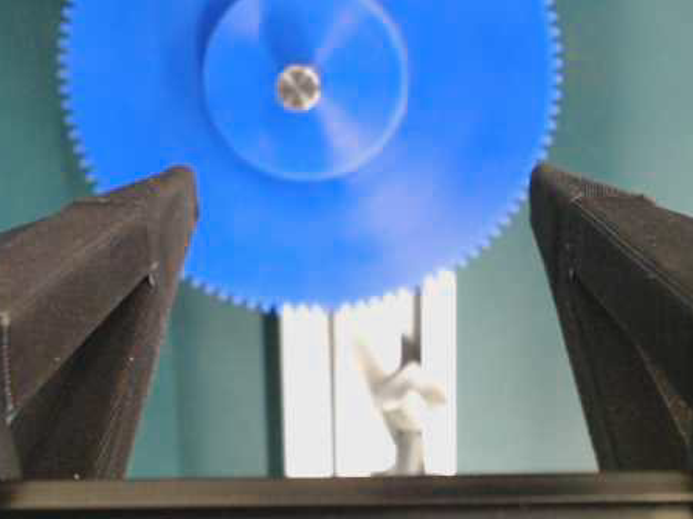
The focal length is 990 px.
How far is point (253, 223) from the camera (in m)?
0.314
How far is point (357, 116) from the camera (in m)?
0.298
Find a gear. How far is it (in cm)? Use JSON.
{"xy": [439, 6], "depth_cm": 29.9}
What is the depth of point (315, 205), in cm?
31.2
